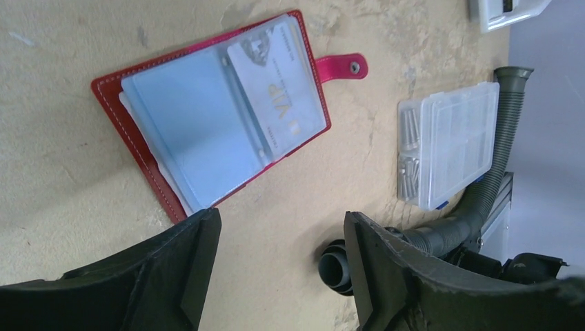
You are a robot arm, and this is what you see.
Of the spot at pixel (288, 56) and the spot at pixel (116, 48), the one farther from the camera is the spot at pixel (288, 56).
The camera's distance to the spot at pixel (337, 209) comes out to 312 mm.
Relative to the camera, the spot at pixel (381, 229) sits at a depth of 113 mm.
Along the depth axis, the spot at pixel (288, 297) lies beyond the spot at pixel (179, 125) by 102 mm.
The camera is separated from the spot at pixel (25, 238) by 153 mm.
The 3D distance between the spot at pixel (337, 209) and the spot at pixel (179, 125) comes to 186 mm.
